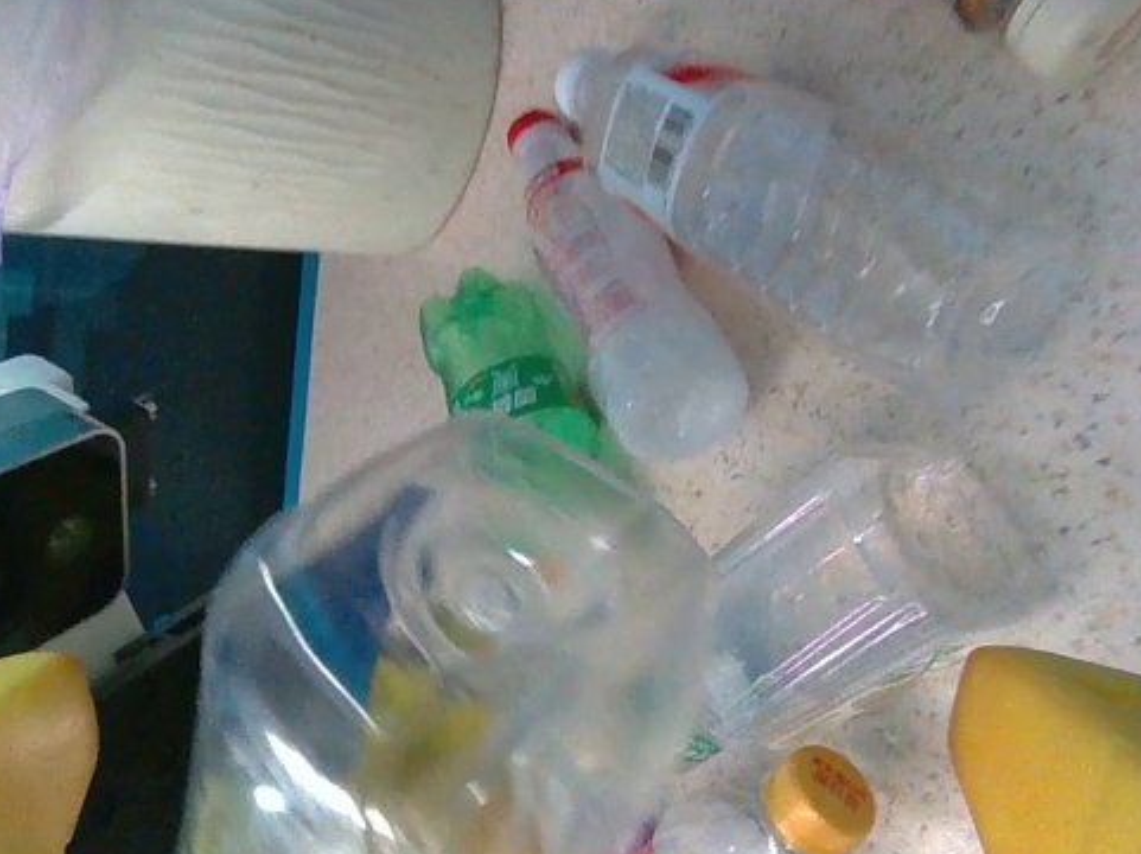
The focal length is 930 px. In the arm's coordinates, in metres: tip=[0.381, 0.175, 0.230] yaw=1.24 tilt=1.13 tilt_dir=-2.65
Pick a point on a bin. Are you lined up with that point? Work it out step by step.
Bin: at (240, 39)
Spot straight below the gripper: right of the picture
Error right in the picture ~ -0.334 m
Error up in the picture ~ 0.258 m
Picture right, in the arm's axes = (cos(yaw), sin(yaw)) = (cos(1.24), sin(1.24)) = (0.325, 0.946)
Picture up, in the arm's axes = (-sin(yaw), cos(yaw)) = (-0.946, 0.325)
Move = error right * picture right + error up * picture up = -0.334 * (0.325, 0.946) + 0.258 * (-0.946, 0.325) = (-0.353, -0.232) m
Goal = tip + move = (0.381, 0.175) + (-0.353, -0.232) = (0.028, -0.057) m
Distance to move = sqrt((-0.353)**2 + (-0.232)**2) = 0.422 m
Lined up (within 0.02 m)? 0.422 >= 0.02, so no
